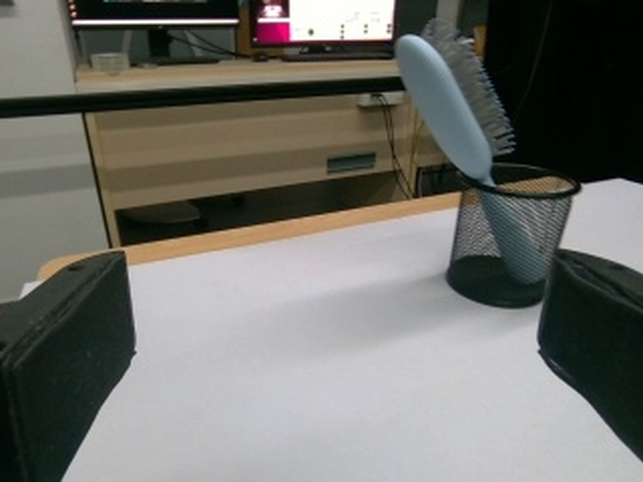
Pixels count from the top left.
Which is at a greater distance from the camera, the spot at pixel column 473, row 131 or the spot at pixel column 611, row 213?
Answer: the spot at pixel column 611, row 213
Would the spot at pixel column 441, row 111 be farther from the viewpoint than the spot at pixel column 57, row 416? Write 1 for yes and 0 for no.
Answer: 1
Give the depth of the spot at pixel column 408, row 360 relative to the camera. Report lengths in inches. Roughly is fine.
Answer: 12 inches
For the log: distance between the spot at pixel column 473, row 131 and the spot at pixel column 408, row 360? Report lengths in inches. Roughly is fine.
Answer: 6 inches
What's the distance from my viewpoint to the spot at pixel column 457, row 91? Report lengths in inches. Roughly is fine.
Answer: 12 inches
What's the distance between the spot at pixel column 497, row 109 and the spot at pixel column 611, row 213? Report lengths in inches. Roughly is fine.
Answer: 14 inches
